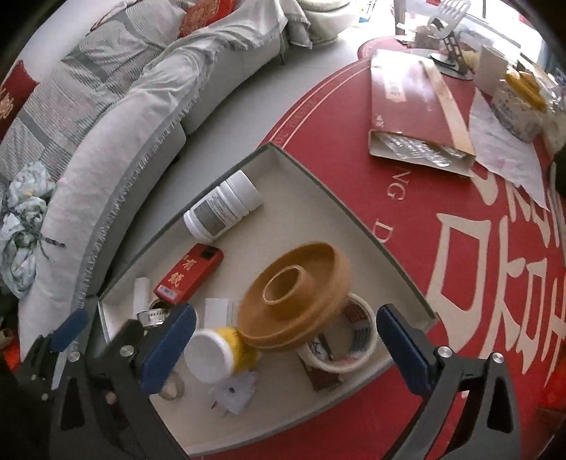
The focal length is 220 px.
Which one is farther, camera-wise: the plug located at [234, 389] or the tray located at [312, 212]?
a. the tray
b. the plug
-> a.
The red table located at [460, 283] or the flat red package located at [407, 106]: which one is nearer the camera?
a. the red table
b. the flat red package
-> a.
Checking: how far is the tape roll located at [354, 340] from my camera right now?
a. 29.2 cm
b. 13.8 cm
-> b.
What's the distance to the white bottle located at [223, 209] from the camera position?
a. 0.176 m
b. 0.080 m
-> a.
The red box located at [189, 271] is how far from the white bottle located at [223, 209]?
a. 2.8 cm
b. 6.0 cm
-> b.
